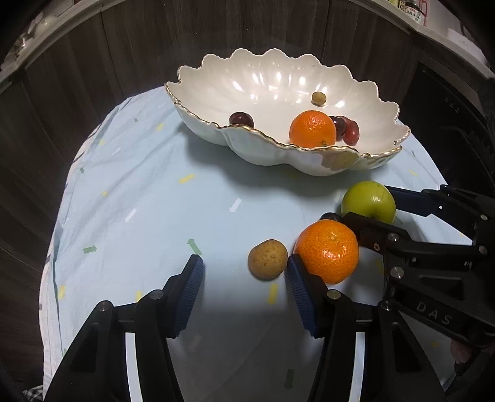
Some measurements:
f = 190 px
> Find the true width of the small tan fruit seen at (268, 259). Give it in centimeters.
2.8 cm
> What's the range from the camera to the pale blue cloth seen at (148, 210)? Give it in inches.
6.0 in
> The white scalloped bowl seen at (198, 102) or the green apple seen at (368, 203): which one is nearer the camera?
the green apple
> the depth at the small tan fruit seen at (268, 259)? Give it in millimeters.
114 mm
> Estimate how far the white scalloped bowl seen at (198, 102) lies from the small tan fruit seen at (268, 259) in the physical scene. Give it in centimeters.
19.3 cm
